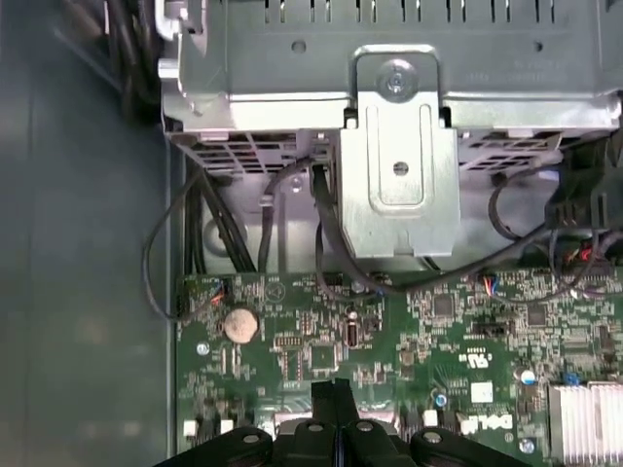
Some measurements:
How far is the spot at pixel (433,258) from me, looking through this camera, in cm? Looks like 24.6 cm.
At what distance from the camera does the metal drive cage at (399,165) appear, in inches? 6.2 in from the camera.
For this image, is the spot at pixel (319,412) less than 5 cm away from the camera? no
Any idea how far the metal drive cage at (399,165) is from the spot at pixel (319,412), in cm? Around 9.8 cm, point to point.
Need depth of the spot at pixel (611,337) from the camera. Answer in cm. The spot at pixel (611,337) sits about 23.6 cm away.
